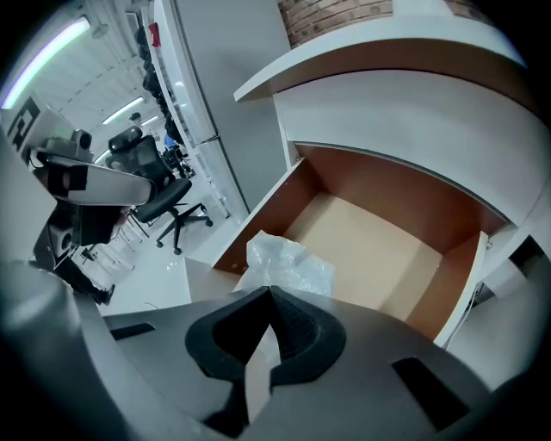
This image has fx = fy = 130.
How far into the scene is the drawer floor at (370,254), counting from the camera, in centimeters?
18.2 cm.
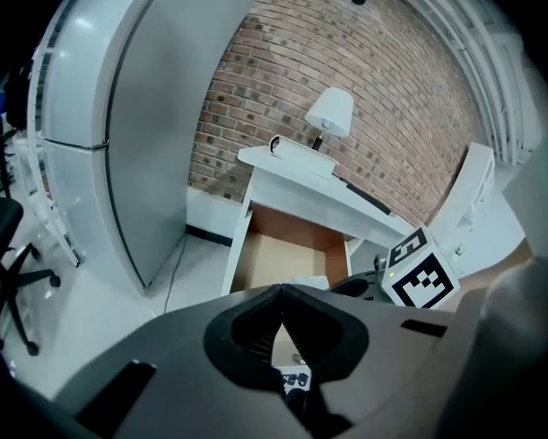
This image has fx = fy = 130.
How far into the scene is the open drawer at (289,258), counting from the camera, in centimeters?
38.9 cm.
